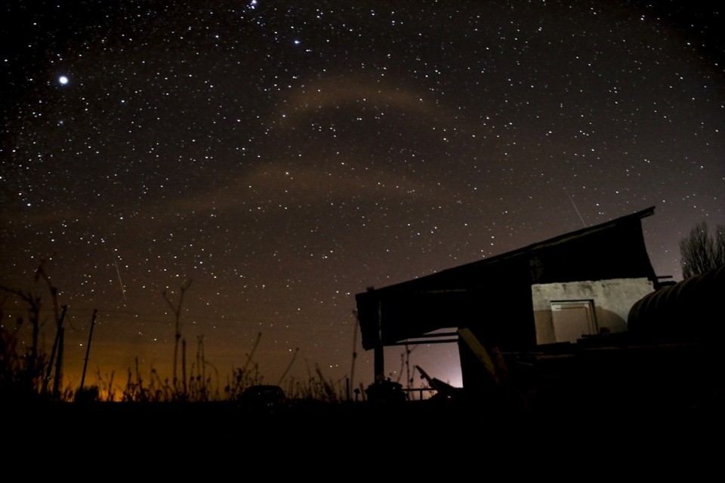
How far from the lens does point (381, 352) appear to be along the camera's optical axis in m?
12.7

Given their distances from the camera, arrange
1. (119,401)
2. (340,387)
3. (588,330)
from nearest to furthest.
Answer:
(119,401)
(340,387)
(588,330)

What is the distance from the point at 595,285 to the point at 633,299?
1.10 metres

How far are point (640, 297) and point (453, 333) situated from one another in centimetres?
558

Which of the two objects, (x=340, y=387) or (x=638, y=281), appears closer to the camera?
(x=340, y=387)

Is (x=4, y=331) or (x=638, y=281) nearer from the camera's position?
(x=4, y=331)

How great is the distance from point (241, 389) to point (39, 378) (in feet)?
9.49

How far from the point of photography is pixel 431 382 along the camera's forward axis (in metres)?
5.12

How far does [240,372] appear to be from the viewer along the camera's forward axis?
237 inches

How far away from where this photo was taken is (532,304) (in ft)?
40.7

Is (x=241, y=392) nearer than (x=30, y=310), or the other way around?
(x=30, y=310)

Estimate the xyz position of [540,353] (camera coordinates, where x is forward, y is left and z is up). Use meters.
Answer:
(4.52, -1.91, -1.20)

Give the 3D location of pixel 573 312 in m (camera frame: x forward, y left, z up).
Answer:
(12.21, -6.12, -2.07)

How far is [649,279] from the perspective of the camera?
40.3 ft

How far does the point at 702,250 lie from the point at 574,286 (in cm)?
2617

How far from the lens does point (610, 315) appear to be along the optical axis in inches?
471

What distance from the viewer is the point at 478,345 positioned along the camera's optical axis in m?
4.22

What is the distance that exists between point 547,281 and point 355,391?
844cm

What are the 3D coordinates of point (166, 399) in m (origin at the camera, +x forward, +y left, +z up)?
(5.10, 2.38, -1.92)

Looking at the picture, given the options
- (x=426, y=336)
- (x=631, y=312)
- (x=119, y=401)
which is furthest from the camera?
(x=426, y=336)

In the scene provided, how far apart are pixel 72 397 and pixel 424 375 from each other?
4.09m

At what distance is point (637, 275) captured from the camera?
1230 centimetres

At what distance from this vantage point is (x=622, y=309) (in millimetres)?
12086
